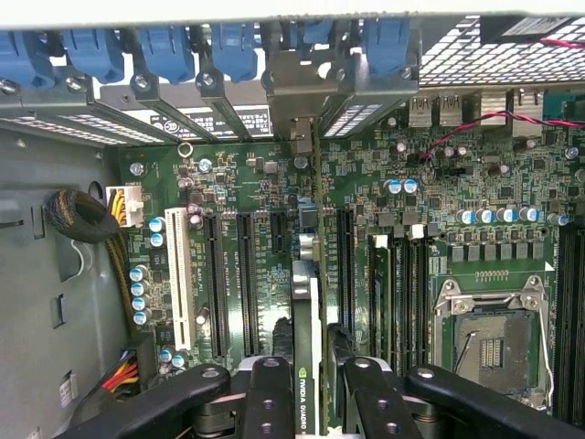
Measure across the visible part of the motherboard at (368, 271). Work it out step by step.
Physical size ~ 27.3 cm
Opposite edges: (133, 290), (562, 256)
Apparent size = sqrt((562 - 133)**2 + (290 - 256)**2) = 430 px
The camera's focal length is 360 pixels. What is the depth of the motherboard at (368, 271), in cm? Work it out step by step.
Distance = focal length * physical size / apparent size = 360 * 27.3 / 430 = 22.9 cm
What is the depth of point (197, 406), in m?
0.090
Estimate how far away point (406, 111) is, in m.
0.208
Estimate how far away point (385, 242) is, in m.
0.207
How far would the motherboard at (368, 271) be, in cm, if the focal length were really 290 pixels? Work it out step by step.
Distance = focal length * physical size / apparent size = 290 * 27.3 / 430 = 18.4 cm
